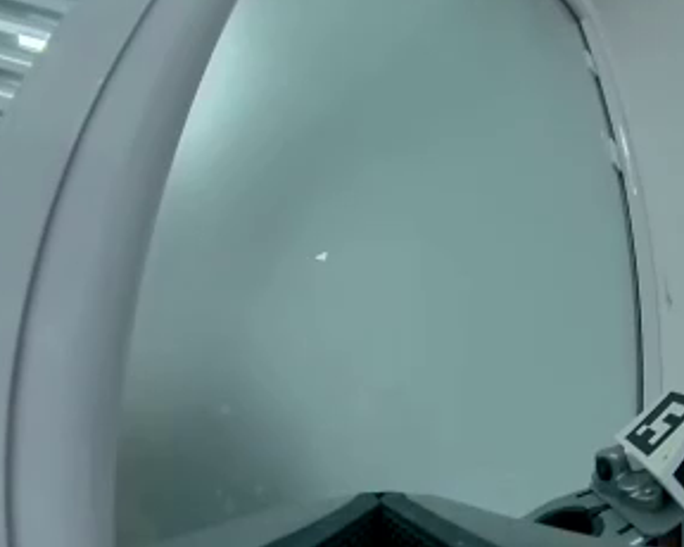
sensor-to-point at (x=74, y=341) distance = 11.3 centimeters
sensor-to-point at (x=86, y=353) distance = 11.5 centimeters
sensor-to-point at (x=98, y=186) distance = 12.1 centimeters
